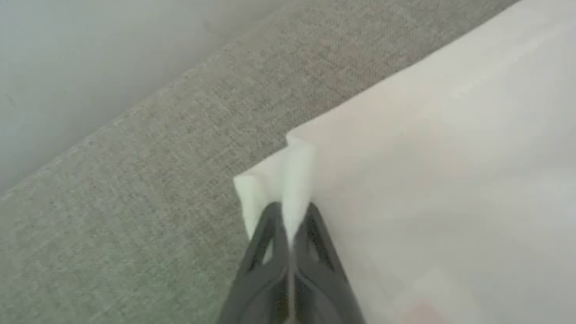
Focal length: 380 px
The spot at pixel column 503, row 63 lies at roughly 13.9 centimetres from the camera.
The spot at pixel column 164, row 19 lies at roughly 20.2 centimetres from the camera.
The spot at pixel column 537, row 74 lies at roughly 14.0 centimetres from the camera.
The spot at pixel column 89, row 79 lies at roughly 20.5 centimetres from the camera.
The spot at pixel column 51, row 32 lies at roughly 17.3 centimetres from the camera.
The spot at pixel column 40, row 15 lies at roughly 16.4 centimetres from the camera.
